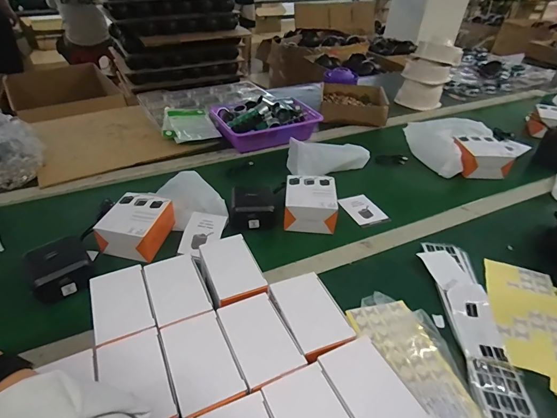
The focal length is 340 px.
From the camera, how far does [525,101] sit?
4.719ft

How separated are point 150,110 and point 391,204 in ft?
2.590

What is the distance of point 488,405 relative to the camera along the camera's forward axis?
426mm

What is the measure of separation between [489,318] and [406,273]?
127mm

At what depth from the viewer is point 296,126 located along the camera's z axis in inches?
36.95

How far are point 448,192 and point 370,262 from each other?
1.322 feet

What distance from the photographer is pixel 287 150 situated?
0.939 meters

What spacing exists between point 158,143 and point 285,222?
0.468m

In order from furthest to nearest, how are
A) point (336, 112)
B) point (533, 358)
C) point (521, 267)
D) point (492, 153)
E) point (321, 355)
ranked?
point (336, 112) > point (492, 153) > point (521, 267) > point (533, 358) > point (321, 355)

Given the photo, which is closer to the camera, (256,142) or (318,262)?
(318,262)

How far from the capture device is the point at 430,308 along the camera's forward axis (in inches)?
21.50

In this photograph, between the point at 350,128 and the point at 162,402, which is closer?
the point at 162,402

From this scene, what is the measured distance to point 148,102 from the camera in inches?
44.47

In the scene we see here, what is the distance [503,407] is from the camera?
0.426 meters

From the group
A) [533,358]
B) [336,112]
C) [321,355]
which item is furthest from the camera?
[336,112]

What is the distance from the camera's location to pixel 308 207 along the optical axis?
2.168 ft

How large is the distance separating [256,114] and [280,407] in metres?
0.731

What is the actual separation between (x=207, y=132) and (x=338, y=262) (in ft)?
1.908

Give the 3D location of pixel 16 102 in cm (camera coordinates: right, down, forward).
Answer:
(-125.7, -51.2, 154.7)

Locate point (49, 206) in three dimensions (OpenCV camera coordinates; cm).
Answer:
(-50.3, -0.6, 71.3)

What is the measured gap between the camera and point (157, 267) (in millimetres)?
442

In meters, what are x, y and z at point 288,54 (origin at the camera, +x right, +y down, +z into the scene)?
(0.066, -1.071, 2.393)
